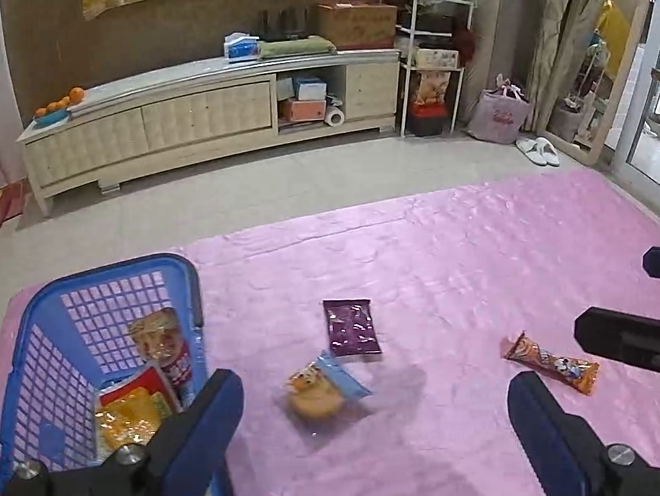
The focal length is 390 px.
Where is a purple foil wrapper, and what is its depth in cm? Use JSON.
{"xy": [350, 326], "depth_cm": 41.0}
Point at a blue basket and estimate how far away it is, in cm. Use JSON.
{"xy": [72, 349], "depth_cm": 28.9}
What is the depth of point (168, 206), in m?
1.279
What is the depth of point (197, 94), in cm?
127.7
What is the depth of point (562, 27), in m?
1.609
